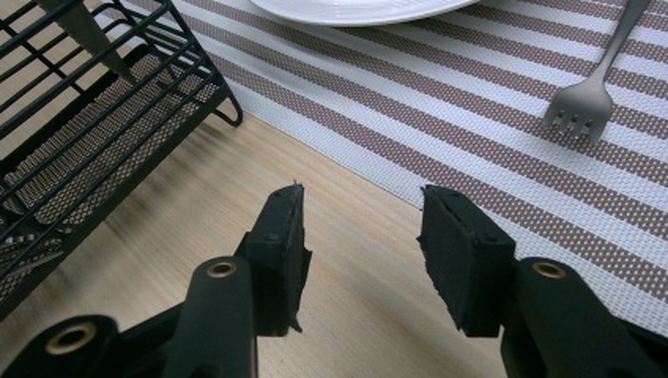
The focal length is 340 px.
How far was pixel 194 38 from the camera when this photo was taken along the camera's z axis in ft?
0.494

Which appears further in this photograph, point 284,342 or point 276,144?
point 276,144

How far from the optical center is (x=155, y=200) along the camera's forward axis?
0.605 ft

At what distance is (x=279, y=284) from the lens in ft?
0.231

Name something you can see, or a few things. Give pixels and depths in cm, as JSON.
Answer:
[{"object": "fork", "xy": [591, 101], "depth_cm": 15.9}]

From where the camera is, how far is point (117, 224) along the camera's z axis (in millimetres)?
182

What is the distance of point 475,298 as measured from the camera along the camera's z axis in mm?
67

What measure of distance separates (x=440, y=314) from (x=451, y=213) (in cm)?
6.6

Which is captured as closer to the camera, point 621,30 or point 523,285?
point 523,285

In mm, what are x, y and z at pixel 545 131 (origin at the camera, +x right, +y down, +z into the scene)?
(99, -27, 158)

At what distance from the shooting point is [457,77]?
18.4 cm

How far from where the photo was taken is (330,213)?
6.29 inches

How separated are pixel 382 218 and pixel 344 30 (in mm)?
136

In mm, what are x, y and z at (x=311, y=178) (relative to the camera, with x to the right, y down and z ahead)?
(-11, -5, 171)

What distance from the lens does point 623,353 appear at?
4.7 cm

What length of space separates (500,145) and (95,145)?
0.230 m

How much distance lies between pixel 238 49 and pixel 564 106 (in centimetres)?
19.7
